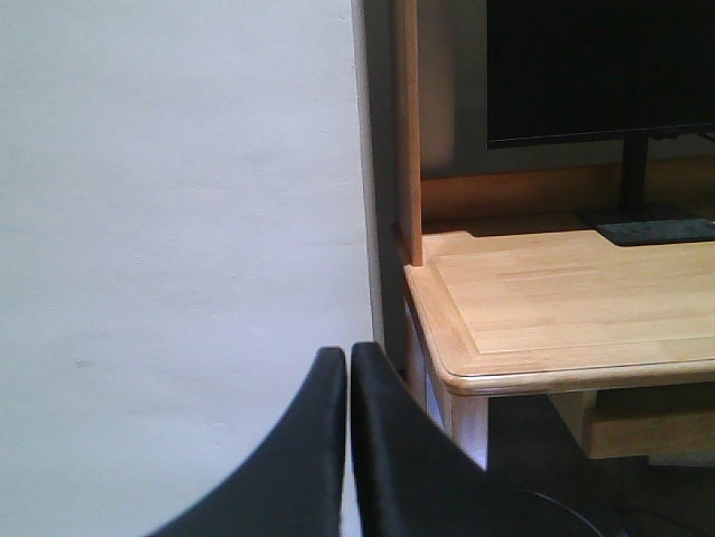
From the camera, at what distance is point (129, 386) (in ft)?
2.943

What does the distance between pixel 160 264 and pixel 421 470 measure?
2.652 feet

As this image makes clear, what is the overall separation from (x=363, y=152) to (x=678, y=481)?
112.8 centimetres

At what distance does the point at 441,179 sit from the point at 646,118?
1.117ft

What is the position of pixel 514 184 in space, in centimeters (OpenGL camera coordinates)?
(31.2, 11.2, -103.7)

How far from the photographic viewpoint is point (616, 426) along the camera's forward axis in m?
0.571

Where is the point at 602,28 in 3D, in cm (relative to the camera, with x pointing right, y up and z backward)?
(36.8, 31.0, -80.7)

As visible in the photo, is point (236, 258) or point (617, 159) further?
point (617, 159)

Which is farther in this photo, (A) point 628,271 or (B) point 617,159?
(B) point 617,159

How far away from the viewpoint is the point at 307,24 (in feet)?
2.357

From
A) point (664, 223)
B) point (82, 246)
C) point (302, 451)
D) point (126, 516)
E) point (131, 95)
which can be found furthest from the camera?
point (126, 516)

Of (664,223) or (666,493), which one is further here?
(666,493)

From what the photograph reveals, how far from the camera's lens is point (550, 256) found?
0.826 m

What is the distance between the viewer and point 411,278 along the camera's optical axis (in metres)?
0.802

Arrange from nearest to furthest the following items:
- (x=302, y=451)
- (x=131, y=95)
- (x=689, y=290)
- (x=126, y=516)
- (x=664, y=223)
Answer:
(x=302, y=451) → (x=689, y=290) → (x=131, y=95) → (x=664, y=223) → (x=126, y=516)

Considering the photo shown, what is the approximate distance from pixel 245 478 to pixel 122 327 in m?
0.864

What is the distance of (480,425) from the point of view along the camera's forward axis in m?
0.578

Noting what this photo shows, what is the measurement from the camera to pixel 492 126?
0.857 meters

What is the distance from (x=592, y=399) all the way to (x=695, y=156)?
69.1 centimetres

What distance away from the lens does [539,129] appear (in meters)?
0.864

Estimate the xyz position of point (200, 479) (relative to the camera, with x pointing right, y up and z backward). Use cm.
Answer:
(-25.3, -40.7, -96.4)

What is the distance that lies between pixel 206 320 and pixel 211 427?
0.653 ft

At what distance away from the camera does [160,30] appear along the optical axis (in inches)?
28.32
